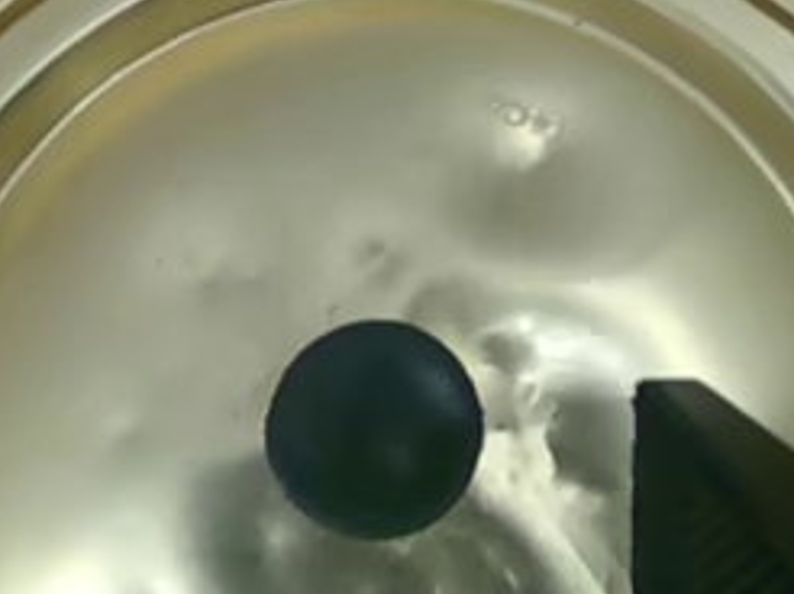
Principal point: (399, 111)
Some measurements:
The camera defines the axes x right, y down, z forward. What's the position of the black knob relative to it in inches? (-0.1, 1.4, 5.5)
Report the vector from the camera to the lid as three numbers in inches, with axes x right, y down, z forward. (0.5, 0.0, 7.2)
